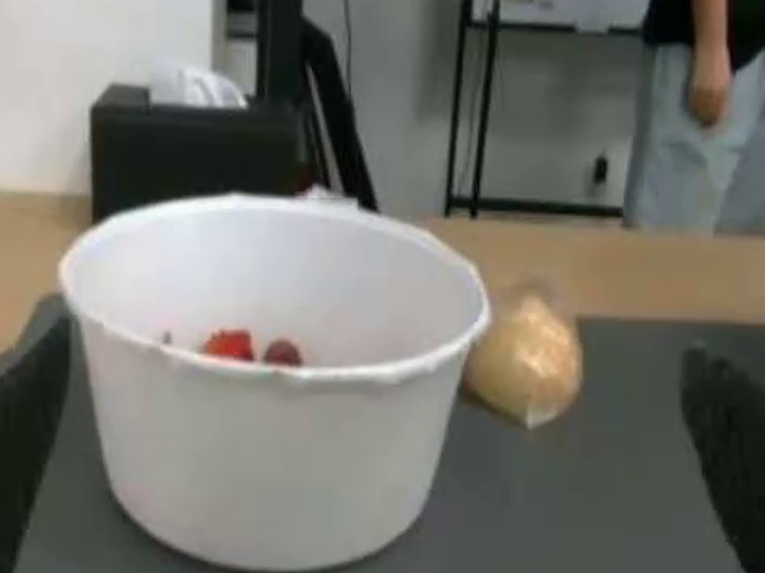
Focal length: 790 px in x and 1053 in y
**Question:** What's the minimum gripper opening that fits around the white round bowl at column 281, row 469? Measure in millimeters.
**Answer:** 182 millimetres

**Question:** Say the depth of the white round bowl at column 281, row 469. Measure in millimeters.
**Answer:** 366 millimetres

